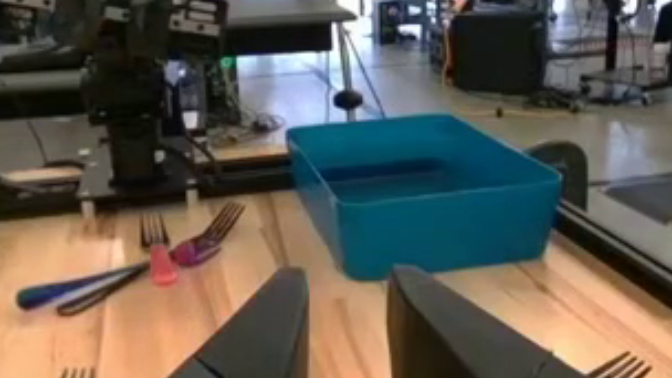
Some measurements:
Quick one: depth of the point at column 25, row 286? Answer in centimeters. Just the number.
57.0
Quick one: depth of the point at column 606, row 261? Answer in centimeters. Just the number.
57.8
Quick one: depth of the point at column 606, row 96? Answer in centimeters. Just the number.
469.5
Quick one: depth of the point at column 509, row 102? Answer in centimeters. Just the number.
475.1
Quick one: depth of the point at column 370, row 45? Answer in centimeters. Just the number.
563.5
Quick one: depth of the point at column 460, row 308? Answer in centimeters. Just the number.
9.0
